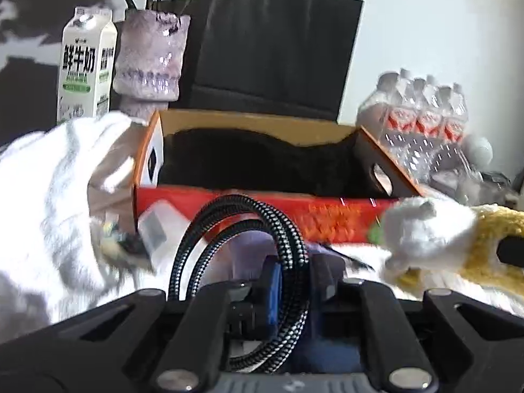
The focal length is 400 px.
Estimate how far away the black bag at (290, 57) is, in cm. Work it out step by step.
Real span ≈ 27.7 cm
Edges: (189, 36), (348, 70)
Span in the image = √((348 − 189)² + (70 − 36)²) = 163 px
Distance from the camera = focal length × real span ÷ span in the image = 400 × 27.7 ÷ 163 = 68.0 cm
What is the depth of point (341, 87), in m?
0.662
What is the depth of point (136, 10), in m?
0.575
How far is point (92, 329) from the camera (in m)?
0.073
